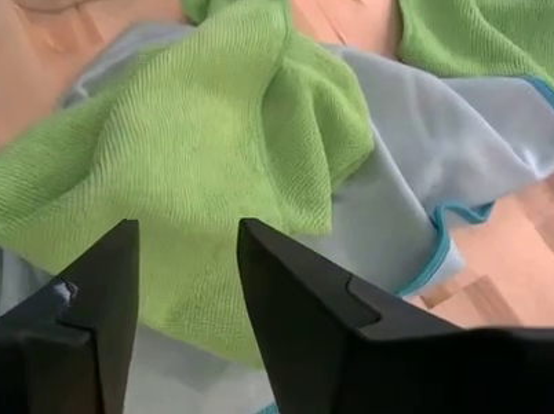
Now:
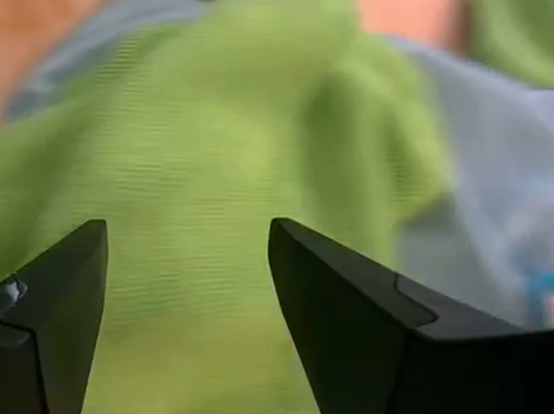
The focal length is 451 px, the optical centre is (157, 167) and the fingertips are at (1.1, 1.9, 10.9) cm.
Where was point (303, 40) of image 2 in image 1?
[257, 47]
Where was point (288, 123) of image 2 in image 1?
[251, 104]
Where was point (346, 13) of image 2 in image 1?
[289, 27]
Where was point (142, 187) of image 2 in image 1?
[152, 143]
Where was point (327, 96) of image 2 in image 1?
[278, 86]
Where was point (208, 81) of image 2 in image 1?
[193, 79]
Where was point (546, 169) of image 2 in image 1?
[450, 133]
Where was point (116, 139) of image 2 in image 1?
[132, 117]
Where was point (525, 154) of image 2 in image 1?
[434, 123]
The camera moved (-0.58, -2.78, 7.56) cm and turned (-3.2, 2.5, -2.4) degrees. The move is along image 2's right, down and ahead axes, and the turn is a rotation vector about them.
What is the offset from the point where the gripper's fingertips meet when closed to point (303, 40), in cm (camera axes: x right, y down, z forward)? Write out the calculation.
In image 1: (257, 47)
Lens distortion: small
Without the rotation = (257, 47) rotated by (3.2, -2.5, 2.4) degrees = (243, 25)
Disparity in x = 243 - 303 = -60 px
Pixels from centre = 243 - 157 = 86 px
Depth = (focal length * move right - pixels from centre * move ahead) / disparity = (451 * (-0.58) - 86 * 7.56) / (-60) = (-261.58 - 650.16) / (-60) = -911.74 / (-60) = 15.2 cm
Right of the camera = (x - centre x) * depth / focal length = (303 - 157) * 15.2 / 451 = 4.9 cm
Down from the camera = (y - centre y) * depth / focal length = (40 - 167) * 15.2 / 451 = -4.3 cm
Offset = (right, down, depth) - fingertips = (4.9, -4.3, 15.2) - (1.1, 1.9, 10.9) = (3.8, -6.2, 4.3) cm
Is that point where the fingertips would close? no
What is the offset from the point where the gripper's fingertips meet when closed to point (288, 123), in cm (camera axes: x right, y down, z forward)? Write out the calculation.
In image 1: (251, 104)
Lens distortion: small
Without the rotation = (251, 104) rotated by (3.2, -2.5, 2.4) degrees = (234, 82)
Disparity in x = 234 - 288 = -54 px
Pixels from centre = 234 - 157 = 77 px
Depth = (focal length * move right - pixels from centre * move ahead) / disparity = (451 * (-0.58) - 77 * 7.56) / (-54) = (-261.58 - 582.12) / (-54) = -843.7 / (-54) = 15.6 cm
Right of the camera = (x - centre x) * depth / focal length = (288 - 157) * 15.6 / 451 = 4.5 cm
Down from the camera = (y - centre y) * depth / focal length = (123 - 167) * 15.6 / 451 = -1.5 cm
Offset = (right, down, depth) - fingertips = (4.5, -1.5, 15.6) - (1.1, 1.9, 10.9) = (3.4, -3.4, 4.7) cm
Is that point where the fingertips would close? no
